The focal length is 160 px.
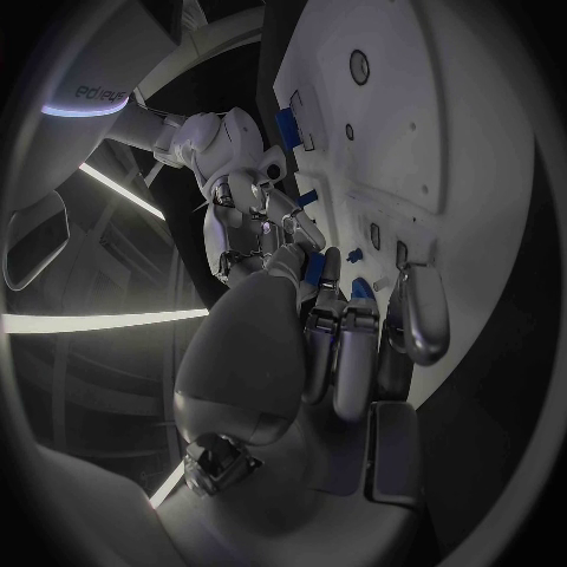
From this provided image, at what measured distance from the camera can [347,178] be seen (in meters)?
0.163

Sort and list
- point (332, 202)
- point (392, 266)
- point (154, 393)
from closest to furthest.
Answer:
point (392, 266) → point (332, 202) → point (154, 393)

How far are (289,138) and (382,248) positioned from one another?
21.5 cm

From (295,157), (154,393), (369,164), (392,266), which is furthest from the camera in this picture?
(154,393)

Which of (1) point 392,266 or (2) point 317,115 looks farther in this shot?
(2) point 317,115

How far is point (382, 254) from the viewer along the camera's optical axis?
0.466 feet

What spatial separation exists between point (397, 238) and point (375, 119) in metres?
0.075

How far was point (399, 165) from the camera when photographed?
0.079 metres

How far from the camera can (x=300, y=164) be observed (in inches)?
12.11

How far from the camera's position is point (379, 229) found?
131mm

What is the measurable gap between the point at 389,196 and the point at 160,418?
2.690 m

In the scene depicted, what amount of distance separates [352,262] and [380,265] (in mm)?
60

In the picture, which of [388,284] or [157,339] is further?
[157,339]

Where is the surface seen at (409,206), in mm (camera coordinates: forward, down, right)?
(93, -47, 92)

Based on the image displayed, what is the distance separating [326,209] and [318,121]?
0.111 m

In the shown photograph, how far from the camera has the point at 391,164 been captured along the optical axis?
0.281ft

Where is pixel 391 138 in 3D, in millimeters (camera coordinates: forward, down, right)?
(74, -77, 69)

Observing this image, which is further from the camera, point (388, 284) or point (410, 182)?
point (388, 284)

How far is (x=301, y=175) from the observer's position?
0.953 feet

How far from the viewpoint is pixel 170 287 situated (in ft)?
7.591

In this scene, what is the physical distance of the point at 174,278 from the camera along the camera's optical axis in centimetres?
239.3

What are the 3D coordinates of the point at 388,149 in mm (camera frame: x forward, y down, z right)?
(82, -75, 70)

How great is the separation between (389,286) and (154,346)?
2709 mm
